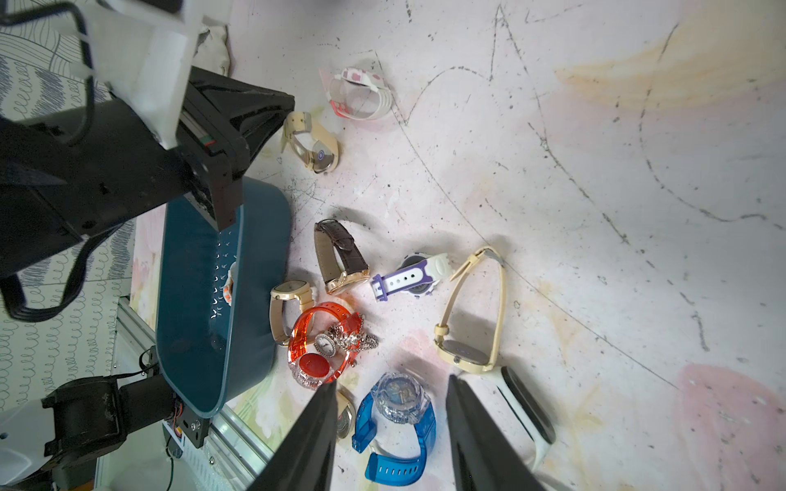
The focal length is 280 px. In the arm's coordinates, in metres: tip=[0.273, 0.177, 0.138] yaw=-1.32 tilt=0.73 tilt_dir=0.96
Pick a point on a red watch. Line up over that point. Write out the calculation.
Red watch: pixel (309, 365)
Where the gripper would land: (476, 325)
Error right in the image ≈ -0.148 m
Error up in the image ≈ -0.048 m
Image right, in the arm's axes = (cos(yaw), sin(yaw)) = (cos(-1.32), sin(-1.32)) = (0.248, -0.969)
Image up, in the arm's axes = (-sin(yaw), cos(yaw)) = (0.969, 0.248)
Move = error right × image right + error up × image up = -0.148 × (0.248, -0.969) + (-0.048) × (0.969, 0.248) = (-0.083, 0.132) m
Goal = tip + move = (0.273, 0.177) + (-0.083, 0.132) = (0.190, 0.309) m
Distance to move = √((-0.083)² + 0.132²) = 0.156 m
Already lined up (within 0.02 m)? 0.156 ≥ 0.02, so no
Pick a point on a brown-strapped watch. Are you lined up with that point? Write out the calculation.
Brown-strapped watch: pixel (331, 236)
Where the gripper would land: (476, 325)
Error right in the image ≈ -0.112 m
Error up in the image ≈ 0.063 m
Image right, in the arm's axes = (cos(yaw), sin(yaw)) = (cos(-1.32), sin(-1.32)) = (0.248, -0.969)
Image up, in the arm's axes = (-sin(yaw), cos(yaw)) = (0.969, 0.248)
Move = error right × image right + error up × image up = -0.112 × (0.248, -0.969) + 0.063 × (0.969, 0.248) = (0.033, 0.124) m
Goal = tip + move = (0.273, 0.177) + (0.033, 0.124) = (0.306, 0.301) m
Distance to move = √(0.033² + 0.124²) = 0.128 m
Lined up (within 0.02 m)? 0.128 ≥ 0.02, so no
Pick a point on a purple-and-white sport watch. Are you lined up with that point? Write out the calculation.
Purple-and-white sport watch: pixel (424, 270)
Where the gripper would land: (476, 325)
Error right in the image ≈ -0.027 m
Error up in the image ≈ 0.038 m
Image right, in the arm's axes = (cos(yaw), sin(yaw)) = (cos(-1.32), sin(-1.32)) = (0.248, -0.969)
Image up, in the arm's axes = (-sin(yaw), cos(yaw)) = (0.969, 0.248)
Move = error right × image right + error up × image up = -0.027 × (0.248, -0.969) + 0.038 × (0.969, 0.248) = (0.030, 0.036) m
Goal = tip + move = (0.273, 0.177) + (0.030, 0.036) = (0.303, 0.213) m
Distance to move = √(0.030² + 0.036²) = 0.047 m
Lined up (within 0.02 m)? 0.047 ≥ 0.02, so no
